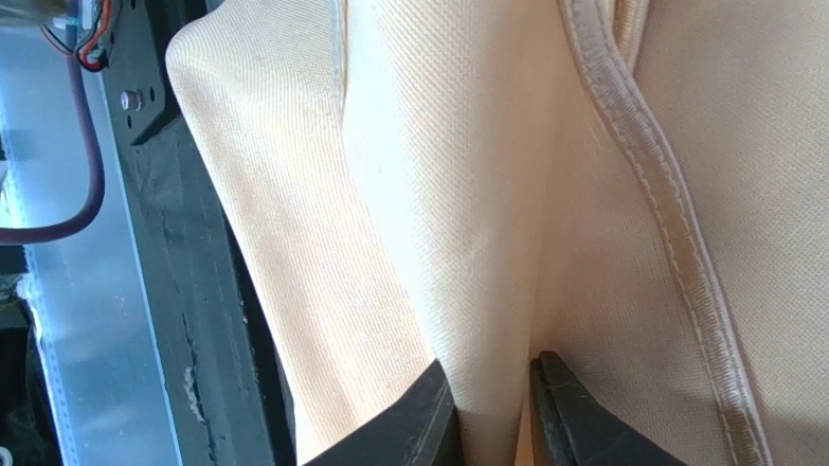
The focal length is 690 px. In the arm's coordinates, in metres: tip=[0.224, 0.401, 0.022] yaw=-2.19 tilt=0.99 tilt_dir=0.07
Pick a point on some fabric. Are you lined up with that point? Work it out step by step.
Fabric: at (751, 150)
Spot straight below the gripper: (529, 354)
Offset right in the image ≈ 0.052 m
Offset up in the image ≈ 0.044 m
Image right, in the arm's axes = (cos(yaw), sin(yaw)) = (cos(-2.19), sin(-2.19)) = (-0.580, -0.814)
Image up, in the arm's axes = (-sin(yaw), cos(yaw)) = (0.814, -0.580)
Move = offset right × image right + offset up × image up = 0.052 × (-0.580, -0.814) + 0.044 × (0.814, -0.580) = (0.006, -0.068) m
Goal = tip + move = (0.224, 0.401) + (0.006, -0.068) = (0.230, 0.333) m
Length of the move = √(0.006² + (-0.068)²) = 0.068 m
Lined up (within 0.02 m)? 0.068 ≥ 0.02, so no
